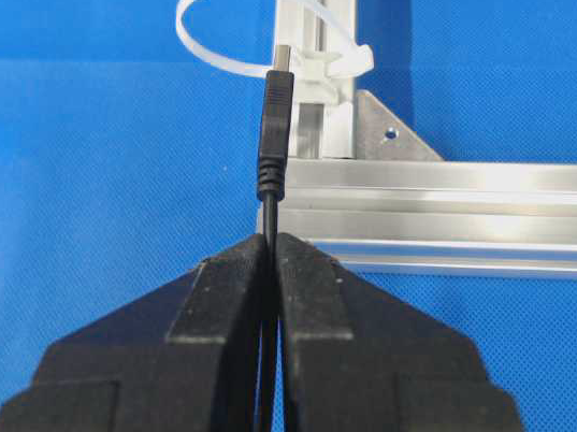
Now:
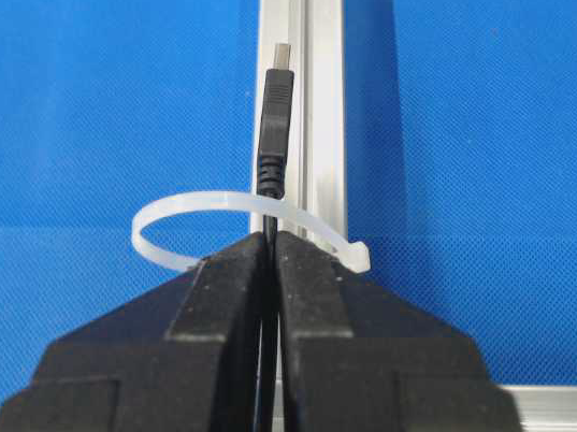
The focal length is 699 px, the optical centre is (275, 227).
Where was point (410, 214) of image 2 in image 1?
[417, 49]
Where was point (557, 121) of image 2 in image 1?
out of view
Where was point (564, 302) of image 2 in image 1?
[550, 117]
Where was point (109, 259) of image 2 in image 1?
[156, 88]
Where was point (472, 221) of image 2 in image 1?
[471, 54]
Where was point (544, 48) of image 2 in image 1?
out of view
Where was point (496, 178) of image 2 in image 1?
[495, 18]
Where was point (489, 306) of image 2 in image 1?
[483, 121]
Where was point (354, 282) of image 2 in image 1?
on the gripper
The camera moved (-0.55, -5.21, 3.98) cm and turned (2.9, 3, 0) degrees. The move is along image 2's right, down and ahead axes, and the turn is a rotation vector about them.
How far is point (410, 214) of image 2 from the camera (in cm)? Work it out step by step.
Match in image 1: (417, 49)
Lens distortion: small
With the camera's turn undone = (417, 49) rotated by (-2.9, -3, 0) degrees = (378, 88)
Parallax in y = 88 - 214 = -126 px
Pixels from centre = 88 - 227 = -139 px
Depth = (focal length × move down - pixels from centre × move ahead) / parallax = (699 × (-5.21) - (-139) × 3.98) / (-126) = (-3641.79 - (-553.22)) / (-126) = -3088.57 / (-126) = 24.5 cm
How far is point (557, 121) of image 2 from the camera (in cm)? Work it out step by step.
Match in image 1: out of view, so can't triangulate
Depth by eye ≈ 25.8 cm
